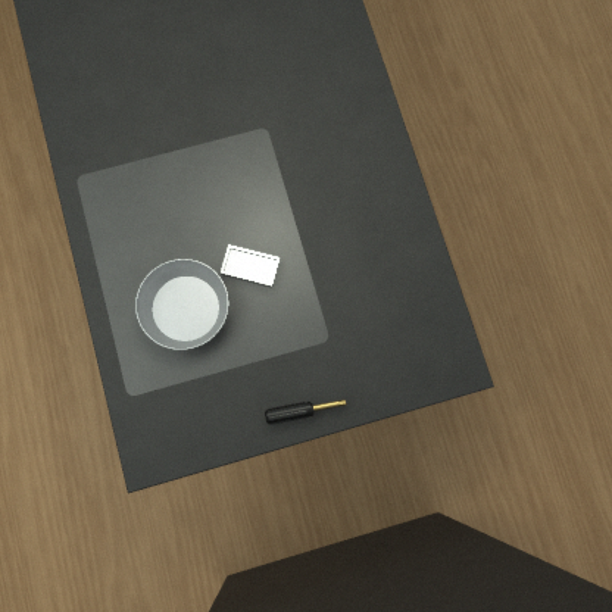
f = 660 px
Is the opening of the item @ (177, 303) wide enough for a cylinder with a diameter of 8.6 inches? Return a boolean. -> false
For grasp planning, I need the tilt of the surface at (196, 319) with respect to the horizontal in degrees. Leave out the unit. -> 0
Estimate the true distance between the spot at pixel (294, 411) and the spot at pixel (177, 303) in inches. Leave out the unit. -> 8.8
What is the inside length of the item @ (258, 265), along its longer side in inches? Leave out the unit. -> 2.7
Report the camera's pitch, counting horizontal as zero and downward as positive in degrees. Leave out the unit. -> 78
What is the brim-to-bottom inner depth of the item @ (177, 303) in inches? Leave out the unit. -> 1.2
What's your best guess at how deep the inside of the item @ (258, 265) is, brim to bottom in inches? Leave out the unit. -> 0.3
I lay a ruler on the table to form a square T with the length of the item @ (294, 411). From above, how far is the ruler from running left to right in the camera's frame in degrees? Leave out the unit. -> 75
